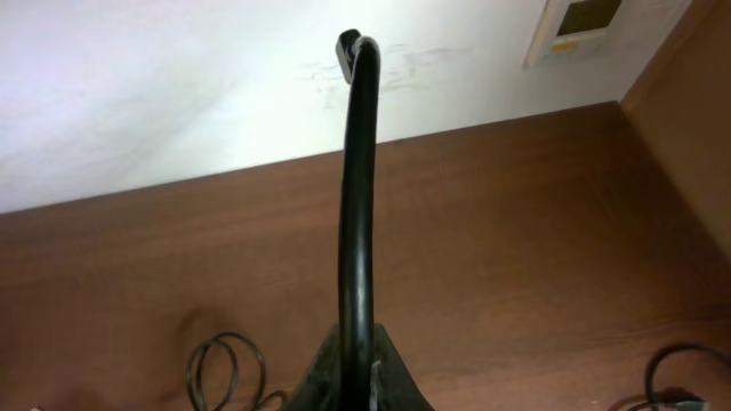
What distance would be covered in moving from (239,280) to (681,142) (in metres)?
0.772

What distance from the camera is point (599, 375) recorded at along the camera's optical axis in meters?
0.500

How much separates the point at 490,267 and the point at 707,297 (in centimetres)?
30.9

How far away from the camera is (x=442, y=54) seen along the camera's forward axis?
0.557 metres

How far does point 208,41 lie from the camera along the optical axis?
0.476 m

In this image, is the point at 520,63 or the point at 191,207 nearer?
the point at 520,63

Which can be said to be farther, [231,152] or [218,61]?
[231,152]

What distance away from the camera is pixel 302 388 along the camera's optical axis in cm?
6.1

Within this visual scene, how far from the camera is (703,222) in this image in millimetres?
593

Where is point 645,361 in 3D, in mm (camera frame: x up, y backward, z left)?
(-215, -503, -389)

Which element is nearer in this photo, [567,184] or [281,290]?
[281,290]

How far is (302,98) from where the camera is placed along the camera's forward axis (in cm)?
58.8

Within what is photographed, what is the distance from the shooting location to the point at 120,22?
1.432 ft

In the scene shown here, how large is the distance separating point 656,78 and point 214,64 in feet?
2.406

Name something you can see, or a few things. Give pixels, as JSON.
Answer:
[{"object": "cable", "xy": [355, 171]}]

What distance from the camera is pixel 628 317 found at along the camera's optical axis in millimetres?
532

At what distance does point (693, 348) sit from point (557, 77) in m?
0.457

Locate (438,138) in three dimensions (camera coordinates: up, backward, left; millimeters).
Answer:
(126, -712, -145)
